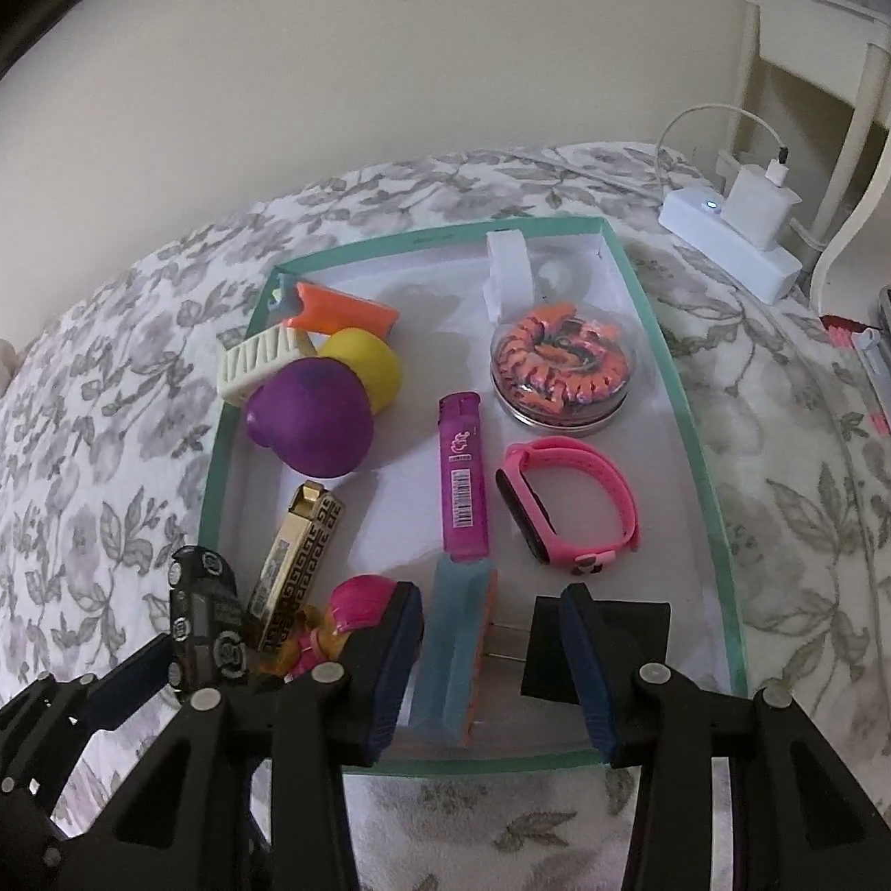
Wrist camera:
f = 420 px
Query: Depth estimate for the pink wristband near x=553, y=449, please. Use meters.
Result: 0.181
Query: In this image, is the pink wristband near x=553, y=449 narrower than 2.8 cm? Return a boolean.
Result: False
